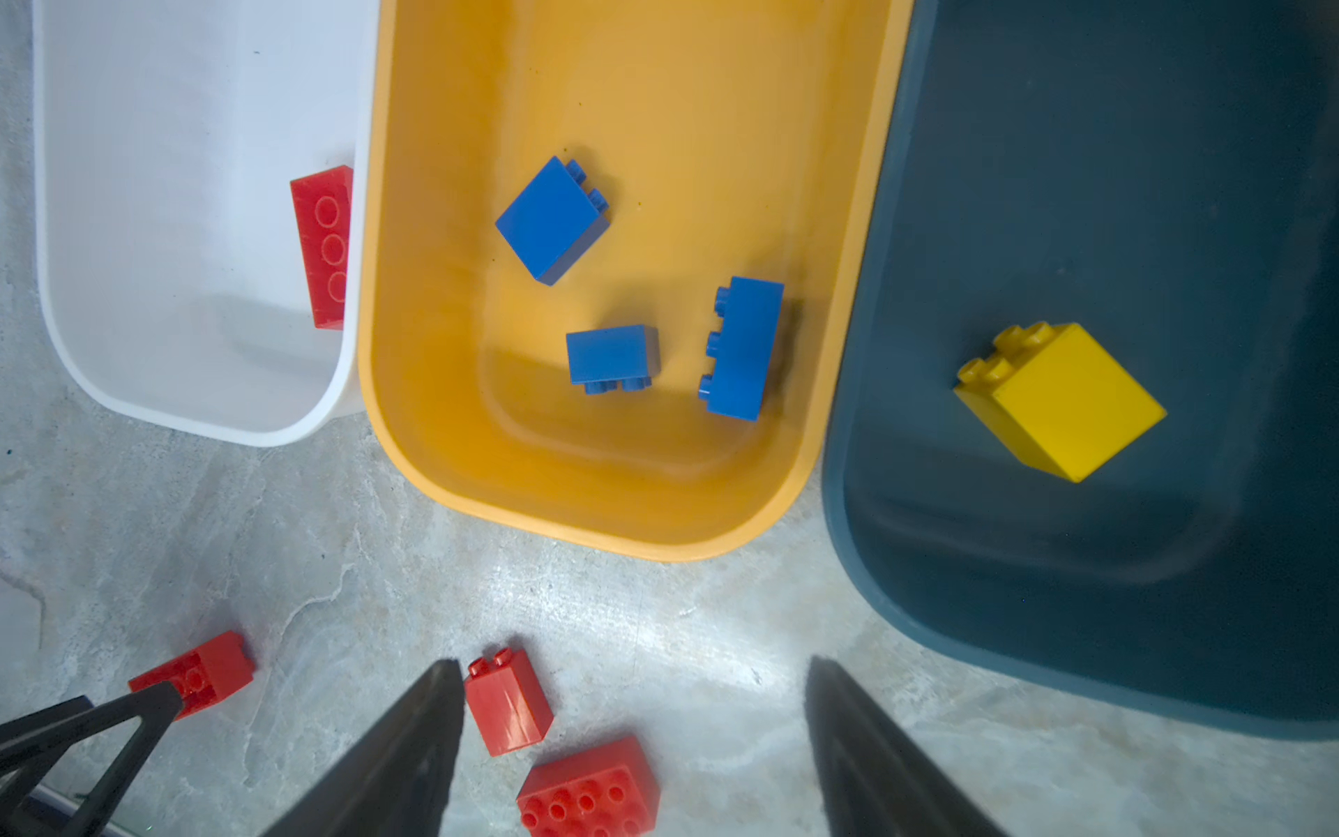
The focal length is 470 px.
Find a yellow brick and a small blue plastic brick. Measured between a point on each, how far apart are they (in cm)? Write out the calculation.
Yellow brick: pixel (1053, 393), depth ≈ 15.3 cm
Small blue plastic brick: pixel (551, 224), depth ≈ 20.0 cm
Offset in the image plane ≈ 18.6 cm
Depth offset = 20.0 - 15.3 = 4.7 cm
Straight-line distance = √(offset in the image plane² + depth offset²) = √(18.6² + 4.7²) = 19.2 cm
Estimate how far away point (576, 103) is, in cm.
20.8
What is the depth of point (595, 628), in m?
0.234
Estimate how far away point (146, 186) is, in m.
0.229
